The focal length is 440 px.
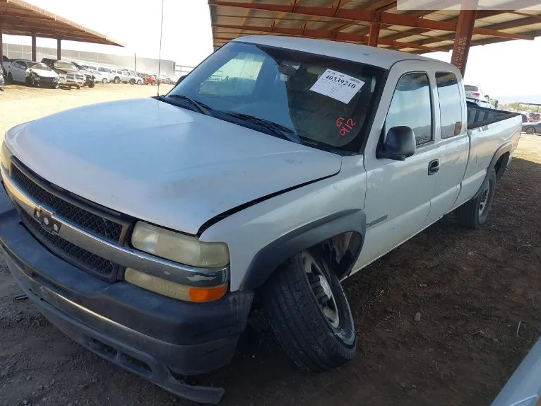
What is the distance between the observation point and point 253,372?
8.51 feet

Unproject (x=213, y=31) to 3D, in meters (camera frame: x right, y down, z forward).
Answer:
(-3.22, -9.71, 24.55)

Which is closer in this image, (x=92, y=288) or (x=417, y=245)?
(x=92, y=288)

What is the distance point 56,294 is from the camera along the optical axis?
2053mm

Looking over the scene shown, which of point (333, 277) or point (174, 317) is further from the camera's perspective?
point (333, 277)

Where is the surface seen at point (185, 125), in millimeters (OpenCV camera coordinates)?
(-529, -481, 2699)

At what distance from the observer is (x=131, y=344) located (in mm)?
1924

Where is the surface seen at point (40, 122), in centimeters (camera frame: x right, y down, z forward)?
(-142, -50, 267)

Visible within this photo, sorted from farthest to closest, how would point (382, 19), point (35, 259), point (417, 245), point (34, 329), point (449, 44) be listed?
point (449, 44) → point (382, 19) → point (417, 245) → point (34, 329) → point (35, 259)

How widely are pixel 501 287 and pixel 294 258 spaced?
2.81 m

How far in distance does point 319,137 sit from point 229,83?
1.00 m

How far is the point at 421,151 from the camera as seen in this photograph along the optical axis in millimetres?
3408

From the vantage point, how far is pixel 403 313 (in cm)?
348

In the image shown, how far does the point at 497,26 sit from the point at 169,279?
1701 centimetres

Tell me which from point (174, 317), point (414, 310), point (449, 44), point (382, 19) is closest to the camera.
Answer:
point (174, 317)

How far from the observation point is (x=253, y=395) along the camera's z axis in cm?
242

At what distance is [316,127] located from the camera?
9.30ft

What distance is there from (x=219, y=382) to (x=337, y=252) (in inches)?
43.0

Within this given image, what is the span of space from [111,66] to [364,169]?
67.1 m

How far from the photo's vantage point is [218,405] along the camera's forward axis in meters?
2.33

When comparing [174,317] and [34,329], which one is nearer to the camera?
[174,317]

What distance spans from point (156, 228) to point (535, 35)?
17559mm

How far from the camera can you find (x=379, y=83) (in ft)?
9.82
